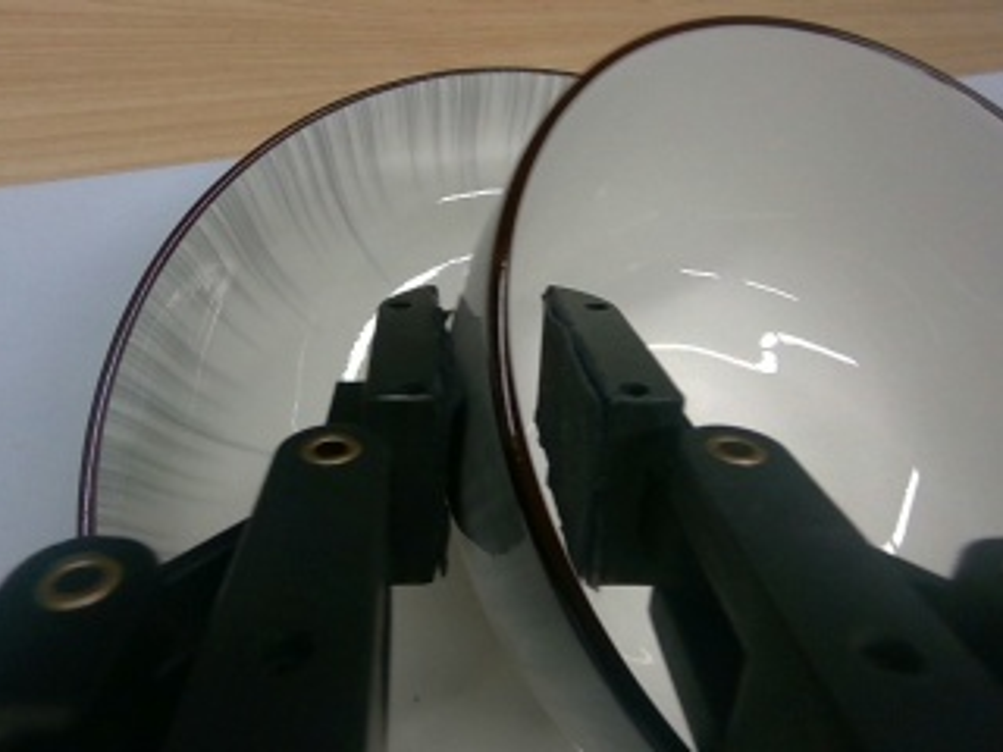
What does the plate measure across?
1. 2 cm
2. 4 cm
2. 4 cm
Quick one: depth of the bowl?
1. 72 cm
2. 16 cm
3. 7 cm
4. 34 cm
2. 16 cm
